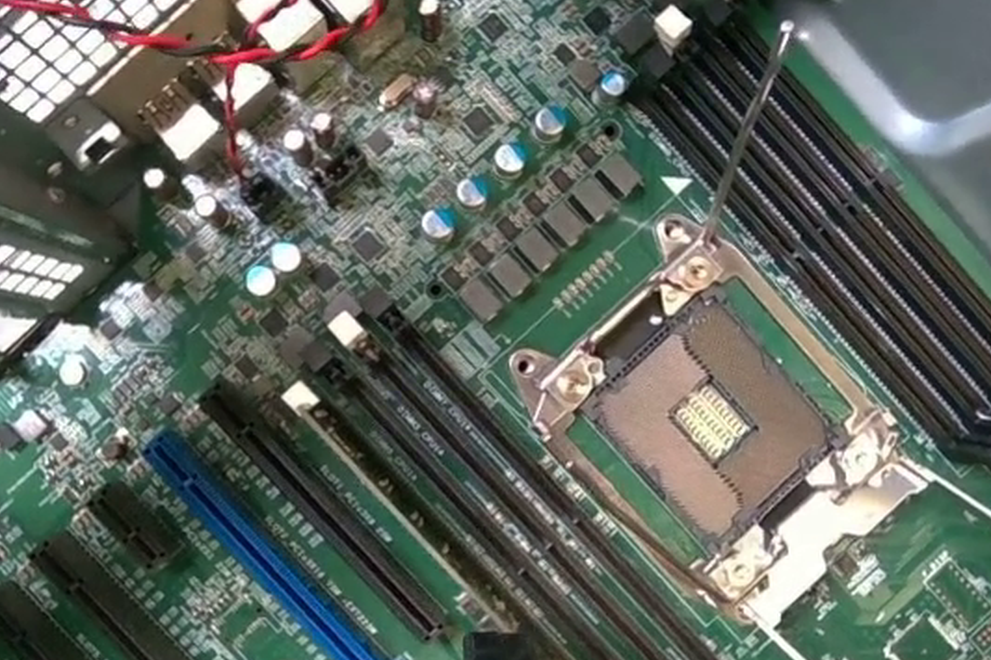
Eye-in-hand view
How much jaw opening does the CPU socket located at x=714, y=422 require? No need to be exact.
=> Approx. 9cm.
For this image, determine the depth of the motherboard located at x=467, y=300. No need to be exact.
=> Approx. 20cm.
